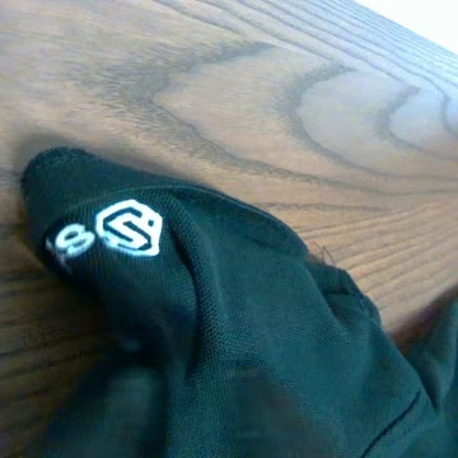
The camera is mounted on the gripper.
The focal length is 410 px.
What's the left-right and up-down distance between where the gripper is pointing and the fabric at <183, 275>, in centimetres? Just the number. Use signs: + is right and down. [-0.1, -1.1]
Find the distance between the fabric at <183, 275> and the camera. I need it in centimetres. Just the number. 11.3
